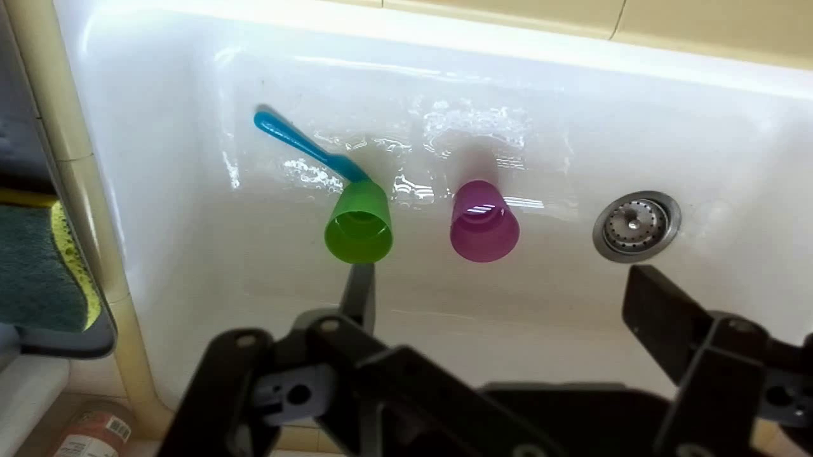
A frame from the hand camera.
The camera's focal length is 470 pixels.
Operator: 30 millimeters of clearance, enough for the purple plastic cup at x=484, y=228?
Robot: No
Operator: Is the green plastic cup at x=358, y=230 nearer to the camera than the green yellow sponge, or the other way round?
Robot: The green yellow sponge
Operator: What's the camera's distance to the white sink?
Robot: Roughly 609 millimeters
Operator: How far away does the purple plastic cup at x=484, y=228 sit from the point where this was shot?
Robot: Roughly 517 millimeters
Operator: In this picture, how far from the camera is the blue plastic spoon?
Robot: Roughly 536 millimeters
